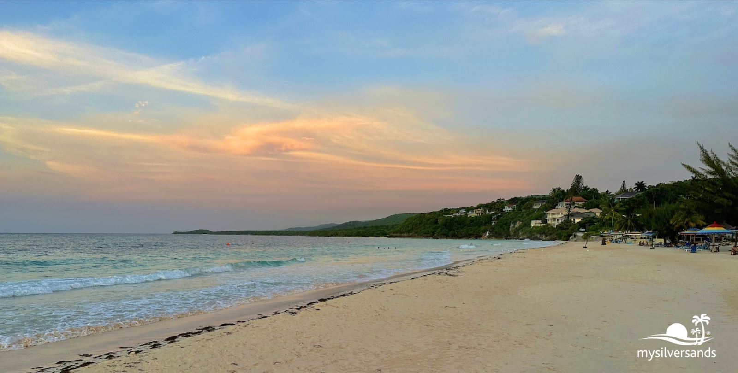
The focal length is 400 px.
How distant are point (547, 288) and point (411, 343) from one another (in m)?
8.03

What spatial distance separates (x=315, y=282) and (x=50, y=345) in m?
10.8

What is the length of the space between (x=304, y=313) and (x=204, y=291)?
264 inches

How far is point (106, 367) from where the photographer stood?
585cm

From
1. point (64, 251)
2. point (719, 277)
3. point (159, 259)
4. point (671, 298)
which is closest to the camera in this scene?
point (671, 298)

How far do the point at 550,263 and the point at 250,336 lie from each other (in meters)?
22.2

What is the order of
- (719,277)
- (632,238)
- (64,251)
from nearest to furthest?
(719,277)
(64,251)
(632,238)

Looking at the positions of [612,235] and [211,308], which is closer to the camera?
[211,308]

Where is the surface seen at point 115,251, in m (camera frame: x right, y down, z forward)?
(-30.88, 7.91, 48.06)

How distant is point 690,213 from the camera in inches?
1644

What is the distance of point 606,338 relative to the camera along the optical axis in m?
6.66

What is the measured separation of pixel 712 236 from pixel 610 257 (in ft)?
58.4

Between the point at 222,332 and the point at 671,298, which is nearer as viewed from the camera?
the point at 222,332

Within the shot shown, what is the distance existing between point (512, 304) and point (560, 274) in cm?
865

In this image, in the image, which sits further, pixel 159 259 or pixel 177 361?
pixel 159 259

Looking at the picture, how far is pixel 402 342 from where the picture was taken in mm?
6801

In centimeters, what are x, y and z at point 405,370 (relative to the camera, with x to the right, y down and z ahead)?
(49, 247, 532)

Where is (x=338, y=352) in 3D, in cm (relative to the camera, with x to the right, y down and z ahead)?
(-49, 263, 627)

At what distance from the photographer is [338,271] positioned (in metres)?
22.7

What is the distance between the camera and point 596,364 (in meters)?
5.31

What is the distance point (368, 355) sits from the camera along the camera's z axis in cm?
609

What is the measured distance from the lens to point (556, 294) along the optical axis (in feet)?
37.7

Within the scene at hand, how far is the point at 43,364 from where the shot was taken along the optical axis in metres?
6.21
